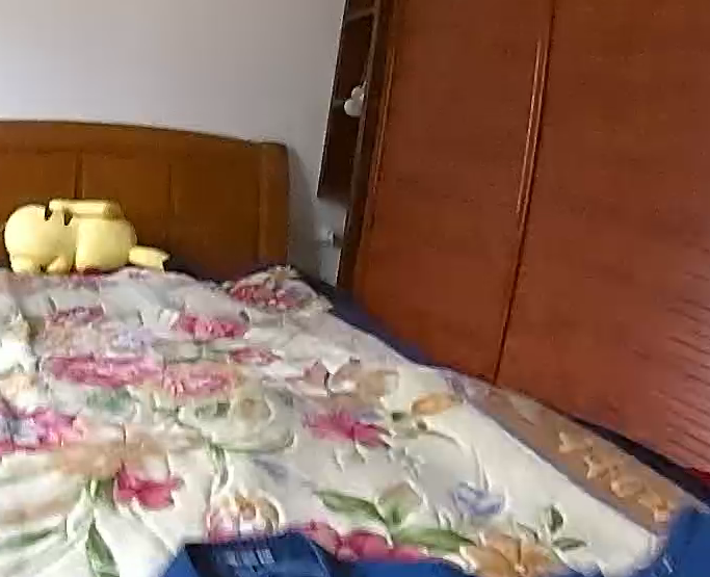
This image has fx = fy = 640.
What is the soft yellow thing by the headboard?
A plush toy

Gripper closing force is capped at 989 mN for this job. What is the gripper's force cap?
The gripper's closing force is capped at 989 mN.

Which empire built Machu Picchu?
The Inca Empire

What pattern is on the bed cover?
Multicoloured flowers and leaves

Seen from the camera, which is farther off, the spot at pixel (266, 449) or the spot at pixel (63, 148)?
spot at pixel (63, 148)

Checking: how far is the floral quilt near (115, 425) from my camera right now? In meters, please. Number only.
0.85

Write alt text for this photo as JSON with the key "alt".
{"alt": "A bed with a flowered cover and a yellow plush toy, beside a reddish-brown wooden wardrobe"}

Distance of the yellow plush toy near (79, 236) from camera < 4 m?
yes

What's the spatial distance between the wooden wardrobe near (594, 112) and the floral quilt near (115, 425)? In meters, please. Number only.
1.07

